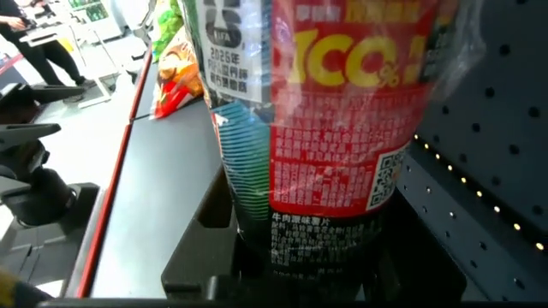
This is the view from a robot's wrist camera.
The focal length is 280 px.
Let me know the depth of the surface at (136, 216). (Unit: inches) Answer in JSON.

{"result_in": 11.7}

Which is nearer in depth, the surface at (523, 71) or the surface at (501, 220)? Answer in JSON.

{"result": "surface at (523, 71)"}

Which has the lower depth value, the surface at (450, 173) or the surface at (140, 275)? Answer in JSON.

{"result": "surface at (450, 173)"}

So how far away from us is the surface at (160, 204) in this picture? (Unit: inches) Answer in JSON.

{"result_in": 12.0}

